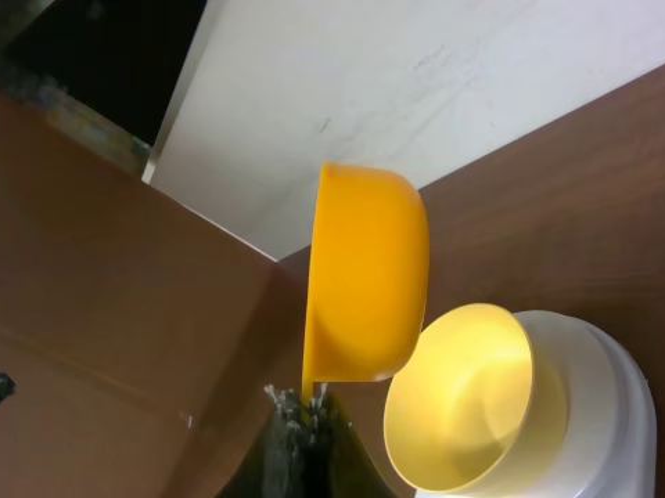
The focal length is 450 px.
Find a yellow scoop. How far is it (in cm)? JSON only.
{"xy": [369, 260], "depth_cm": 10.5}
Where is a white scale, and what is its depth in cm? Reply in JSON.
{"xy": [603, 462], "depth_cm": 22.8}
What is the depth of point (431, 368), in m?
0.33
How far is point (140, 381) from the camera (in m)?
0.92
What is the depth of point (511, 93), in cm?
48.1
